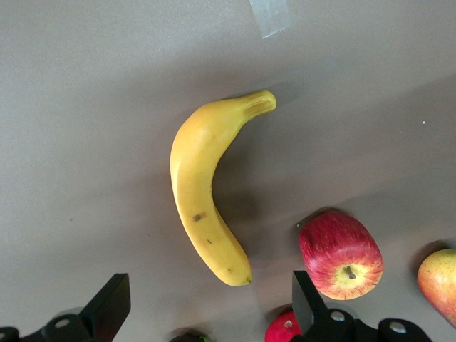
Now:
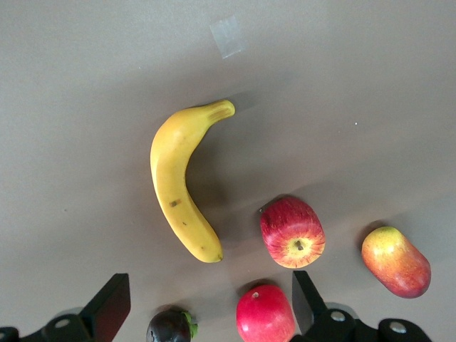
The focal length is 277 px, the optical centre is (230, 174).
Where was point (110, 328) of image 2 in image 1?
on the gripper
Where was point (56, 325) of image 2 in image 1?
on the gripper
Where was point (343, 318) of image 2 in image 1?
on the gripper
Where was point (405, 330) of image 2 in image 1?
on the gripper
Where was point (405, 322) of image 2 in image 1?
on the gripper
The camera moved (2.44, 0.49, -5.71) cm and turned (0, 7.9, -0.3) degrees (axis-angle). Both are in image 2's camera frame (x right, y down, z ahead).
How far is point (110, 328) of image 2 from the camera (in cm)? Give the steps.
In image 1: it moves with the camera, so can't triangulate
Estimated depth ≈ 12.8 cm
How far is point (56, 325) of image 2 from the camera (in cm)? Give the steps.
In image 1: it moves with the camera, so can't triangulate
Estimated depth ≈ 10.1 cm
